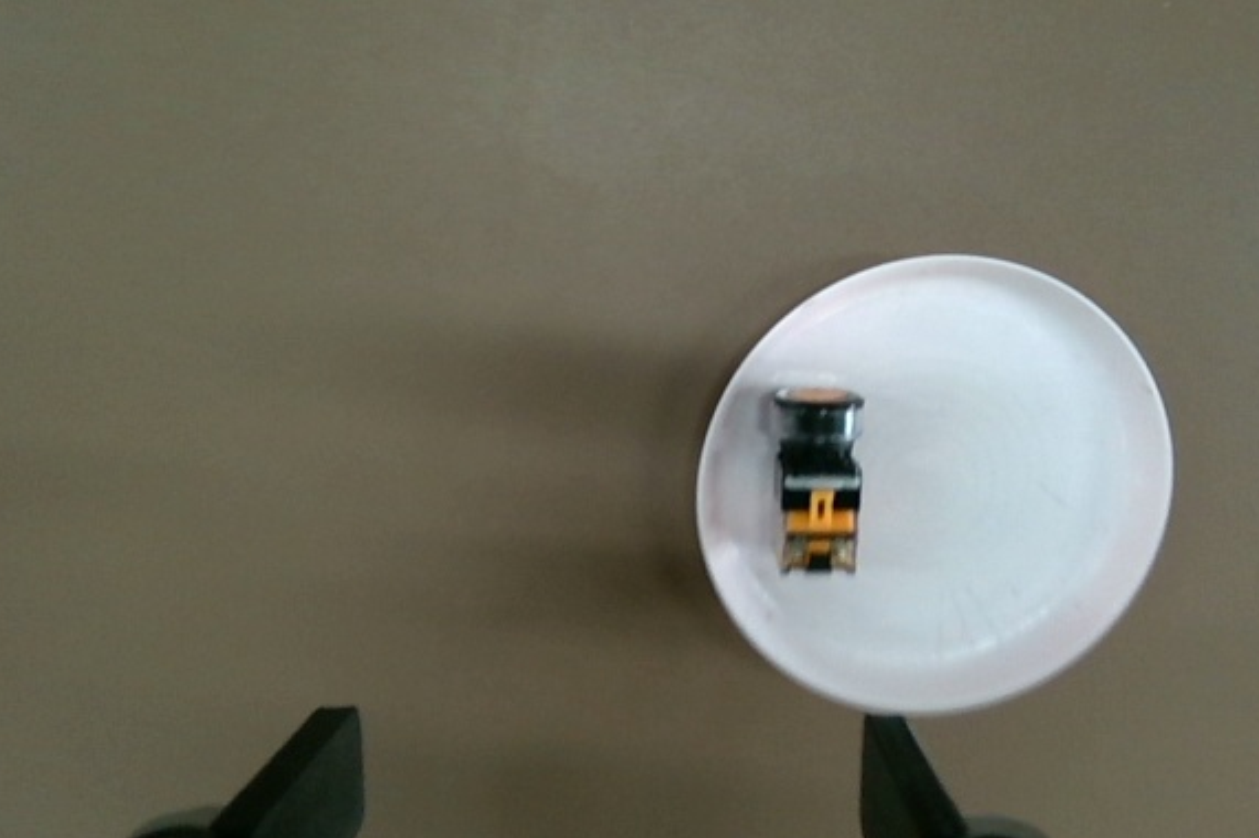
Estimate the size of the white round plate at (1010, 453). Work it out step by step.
True span ≈ 18.4 cm
Edge pixels: (718, 592), (1150, 376)
Span in the image = √((1150 − 718)² + (592 − 376)²) = 483 px
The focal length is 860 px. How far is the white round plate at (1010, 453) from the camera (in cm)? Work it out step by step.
Distance from the camera = focal length × true span / span in the image = 860 × 18.4 / 483 = 32.8 cm
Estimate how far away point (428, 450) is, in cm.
34.2
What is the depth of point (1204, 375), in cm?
34.0
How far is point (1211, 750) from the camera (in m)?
0.378
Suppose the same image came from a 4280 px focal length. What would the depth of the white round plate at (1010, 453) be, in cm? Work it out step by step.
Distance from the camera = focal length × true span / span in the image = 4280 × 18.4 / 483 = 163.0 cm
